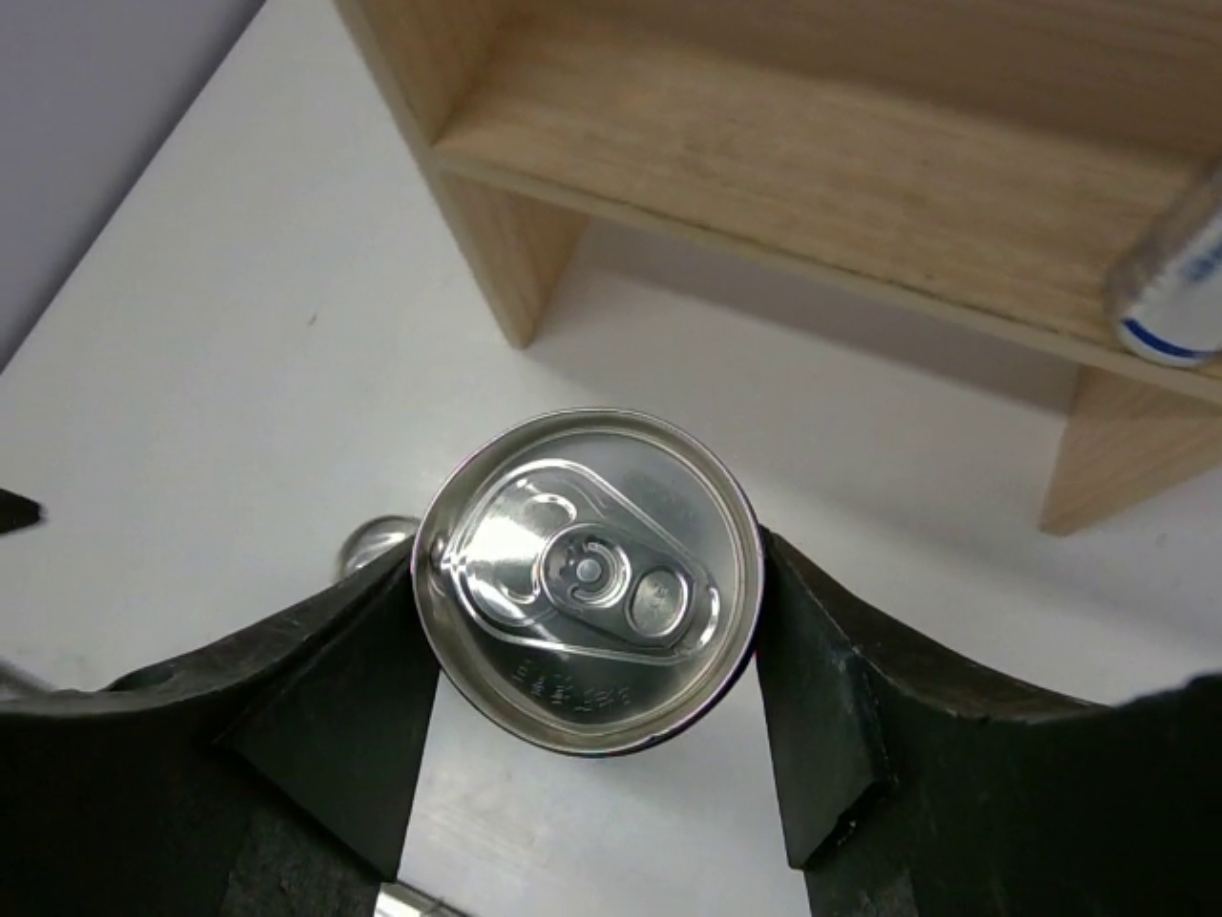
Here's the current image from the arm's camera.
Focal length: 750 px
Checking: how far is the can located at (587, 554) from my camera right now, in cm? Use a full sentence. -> Measured from the camera, the can located at (587, 554) is 11.6 cm away.
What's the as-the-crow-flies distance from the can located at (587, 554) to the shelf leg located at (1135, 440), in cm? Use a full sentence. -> The vector from the can located at (587, 554) to the shelf leg located at (1135, 440) has a length of 38.9 cm.
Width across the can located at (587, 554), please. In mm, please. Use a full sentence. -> A grasp on the can located at (587, 554) requires a jaw opening of about 54 mm.
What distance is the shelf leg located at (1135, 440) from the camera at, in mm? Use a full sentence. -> The depth of the shelf leg located at (1135, 440) is 391 mm.
